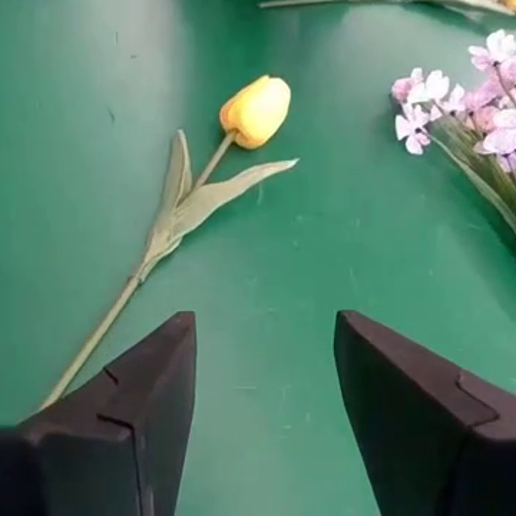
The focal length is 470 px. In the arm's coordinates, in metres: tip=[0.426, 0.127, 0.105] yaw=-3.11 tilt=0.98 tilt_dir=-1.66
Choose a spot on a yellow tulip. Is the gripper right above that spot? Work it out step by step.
Yellow tulip: pixel (254, 109)
Going straight down, the gripper lands at: (202, 440)
Gap right in the picture ≈ 0.022 m
Gap up in the picture ≈ 0.176 m
Picture right, in the arm's axes = (cos(yaw), sin(yaw)) = (cos(-3.11), sin(-3.11)) = (-1.000, -0.032)
Picture up, in the arm's axes = (-sin(yaw), cos(yaw)) = (0.032, -1.000)
Move = gap right * picture right + gap up * picture up = 0.022 * (-1.000, -0.032) + 0.176 * (0.032, -1.000) = (-0.016, -0.177) m
Target = tip + move = (0.426, 0.127) + (-0.016, -0.177) = (0.410, -0.050) m
Distance to move = sqrt((-0.016)^2 + (-0.177)^2) = 0.178 m
Lined up (within 0.02 m)? 0.178 >= 0.02, so no
